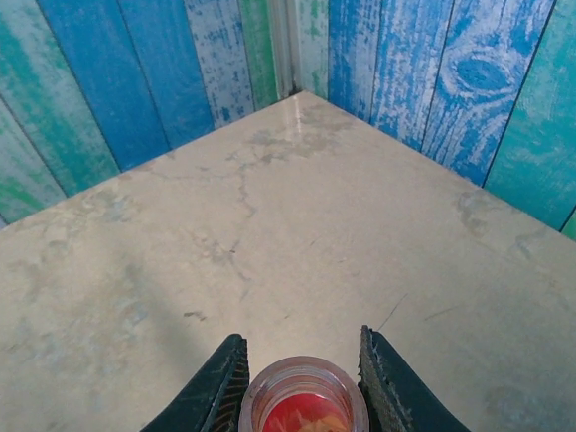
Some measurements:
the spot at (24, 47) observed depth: 438 mm
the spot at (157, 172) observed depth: 515 mm
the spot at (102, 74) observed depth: 503 mm
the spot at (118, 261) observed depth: 413 mm
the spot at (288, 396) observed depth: 88 mm
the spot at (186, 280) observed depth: 388 mm
